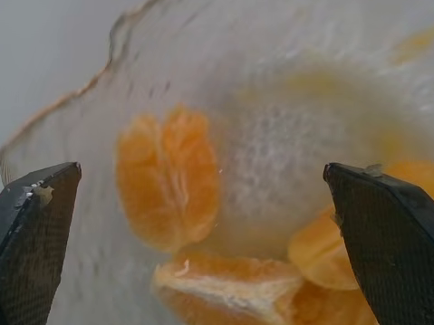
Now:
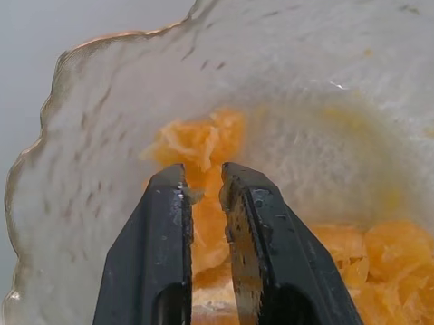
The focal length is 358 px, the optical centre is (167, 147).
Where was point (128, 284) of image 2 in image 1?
on the gripper
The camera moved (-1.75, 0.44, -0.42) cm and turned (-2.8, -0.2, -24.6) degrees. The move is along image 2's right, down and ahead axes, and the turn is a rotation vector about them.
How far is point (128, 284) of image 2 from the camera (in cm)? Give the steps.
In image 1: it moves with the camera, so can't triangulate
Depth by eye ~ 6.1 cm
